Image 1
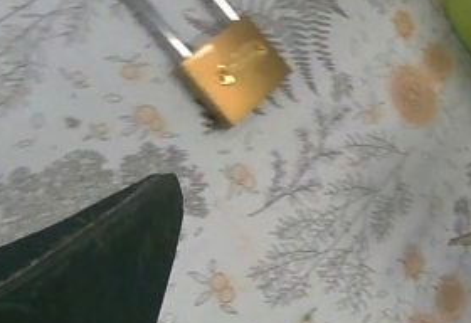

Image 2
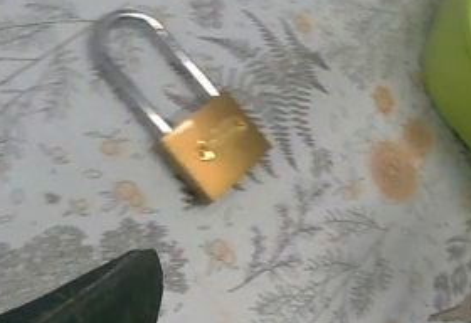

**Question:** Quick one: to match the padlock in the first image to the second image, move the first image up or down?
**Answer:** Down.

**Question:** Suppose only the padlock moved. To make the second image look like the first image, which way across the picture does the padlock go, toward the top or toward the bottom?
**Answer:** Toward the top.

